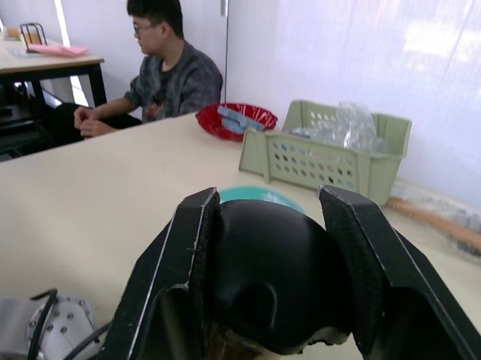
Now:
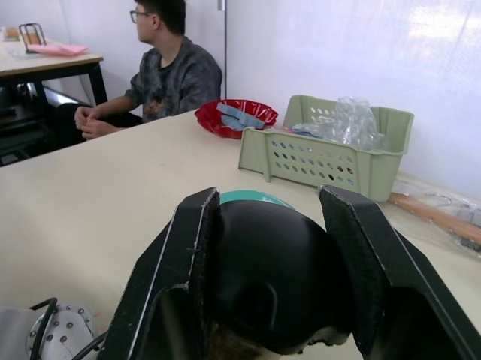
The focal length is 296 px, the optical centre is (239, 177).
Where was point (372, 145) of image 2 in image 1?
[371, 149]
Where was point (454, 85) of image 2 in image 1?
[451, 94]
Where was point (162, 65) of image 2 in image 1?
[163, 69]
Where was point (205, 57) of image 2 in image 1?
[207, 62]
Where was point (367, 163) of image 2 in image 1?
[366, 166]
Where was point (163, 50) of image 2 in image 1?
[165, 55]
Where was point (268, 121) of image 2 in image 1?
[268, 125]
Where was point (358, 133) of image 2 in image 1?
[357, 137]
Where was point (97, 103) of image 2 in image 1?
[96, 105]
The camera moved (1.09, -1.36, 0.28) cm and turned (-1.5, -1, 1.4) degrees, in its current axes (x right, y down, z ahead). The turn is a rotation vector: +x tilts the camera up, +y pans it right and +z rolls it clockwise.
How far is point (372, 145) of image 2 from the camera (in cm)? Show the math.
Same point in image 1: (371, 149)
Lens distortion: small
Corrected for the turn = (371, 149) rotated by (1.5, 1, -1.4) degrees = (377, 138)
Shift in y = 138 - 145 = -7 px, too small to triangulate
Estimated depth ≈ 53.3 cm
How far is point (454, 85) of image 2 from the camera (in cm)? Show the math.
Same point in image 1: (451, 94)
Lens distortion: small
Corrected for the turn = (451, 94) rotated by (1.5, 1, -1.4) degrees = (458, 79)
Shift in y = 79 - 85 = -6 px, too small to triangulate
Estimated depth ≈ 59.9 cm
